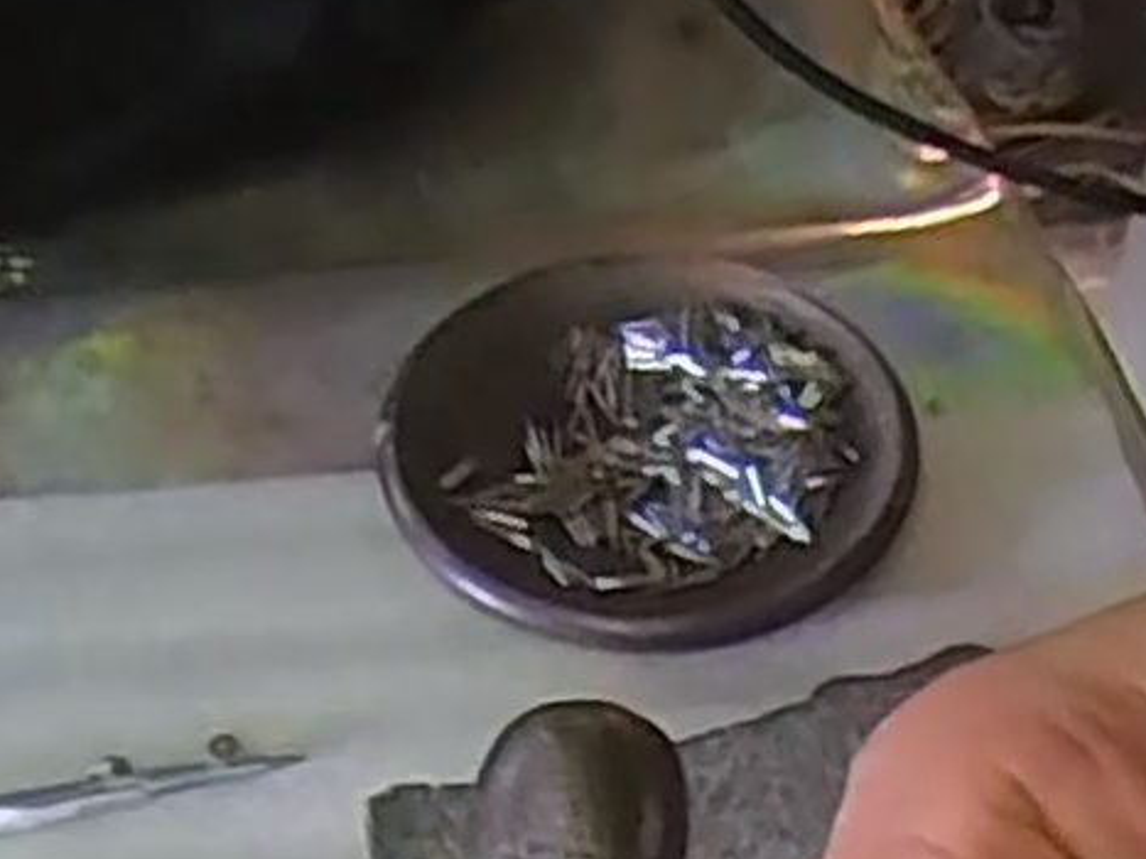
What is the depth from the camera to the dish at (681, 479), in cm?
43.0
